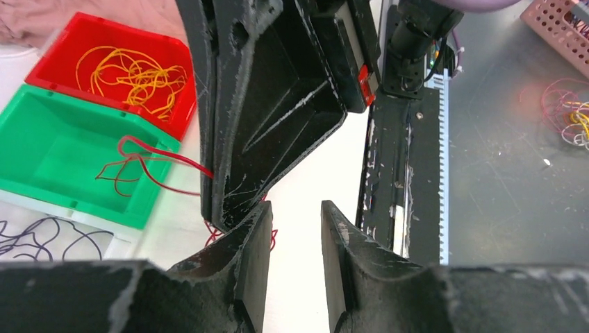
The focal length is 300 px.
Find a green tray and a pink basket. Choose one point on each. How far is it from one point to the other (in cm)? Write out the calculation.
Green tray: at (62, 132), depth: about 40.5 cm
Pink basket: at (542, 16), depth: about 56.0 cm
Offset across the image: about 81.8 cm
Depth offset = 56.0 - 40.5 = 15.5 cm
Straight-line distance = sqrt(offset across the image^2 + depth offset^2) = sqrt(81.8^2 + 15.5^2) = 83.3 cm
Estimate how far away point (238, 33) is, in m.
0.104
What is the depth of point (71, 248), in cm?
35.9
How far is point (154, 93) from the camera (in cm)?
43.1
